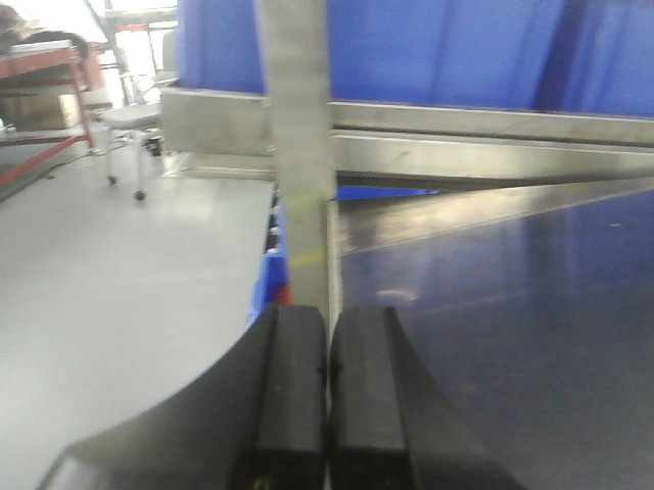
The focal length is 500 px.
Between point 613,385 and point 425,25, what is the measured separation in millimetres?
442

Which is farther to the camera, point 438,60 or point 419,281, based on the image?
point 438,60

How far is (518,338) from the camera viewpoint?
0.334 metres

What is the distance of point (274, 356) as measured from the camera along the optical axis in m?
0.095

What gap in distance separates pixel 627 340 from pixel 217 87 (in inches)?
19.34

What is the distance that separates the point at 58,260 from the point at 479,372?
2298 mm

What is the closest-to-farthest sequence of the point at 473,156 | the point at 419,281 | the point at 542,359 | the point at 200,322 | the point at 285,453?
1. the point at 285,453
2. the point at 542,359
3. the point at 419,281
4. the point at 473,156
5. the point at 200,322

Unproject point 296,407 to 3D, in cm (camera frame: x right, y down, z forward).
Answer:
(-0.3, 3.0, 8.2)

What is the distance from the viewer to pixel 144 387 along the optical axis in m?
1.463

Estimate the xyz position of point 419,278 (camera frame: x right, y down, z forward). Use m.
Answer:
(0.084, 0.045, 0.407)

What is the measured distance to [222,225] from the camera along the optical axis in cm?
259.8

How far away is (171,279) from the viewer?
208.8 cm

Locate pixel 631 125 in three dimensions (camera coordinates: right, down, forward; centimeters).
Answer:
(37.6, -11.6, 60.5)

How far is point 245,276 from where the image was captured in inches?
81.42

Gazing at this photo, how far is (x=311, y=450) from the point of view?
0.246 ft

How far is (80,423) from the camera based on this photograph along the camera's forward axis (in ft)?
4.440

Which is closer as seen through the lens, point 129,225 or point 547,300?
point 547,300

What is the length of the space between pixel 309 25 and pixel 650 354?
0.391 metres

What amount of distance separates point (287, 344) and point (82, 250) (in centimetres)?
254.9

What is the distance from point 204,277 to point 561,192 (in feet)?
5.646

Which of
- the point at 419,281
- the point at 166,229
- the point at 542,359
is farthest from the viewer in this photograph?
the point at 166,229

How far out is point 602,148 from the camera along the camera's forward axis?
1.943 ft

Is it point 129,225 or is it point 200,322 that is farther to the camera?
point 129,225
